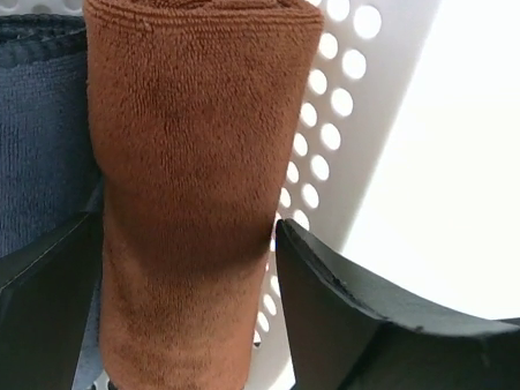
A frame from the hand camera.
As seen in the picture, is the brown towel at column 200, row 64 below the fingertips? no
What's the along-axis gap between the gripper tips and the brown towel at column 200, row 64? 0.006 metres
